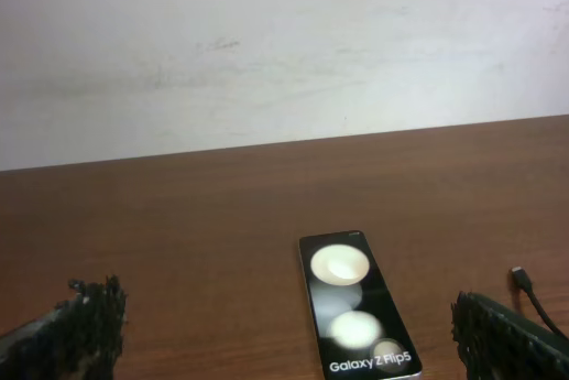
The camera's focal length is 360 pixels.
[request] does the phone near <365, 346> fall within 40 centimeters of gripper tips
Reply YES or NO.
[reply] YES.
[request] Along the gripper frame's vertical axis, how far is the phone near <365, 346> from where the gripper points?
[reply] 16.0 centimeters down.
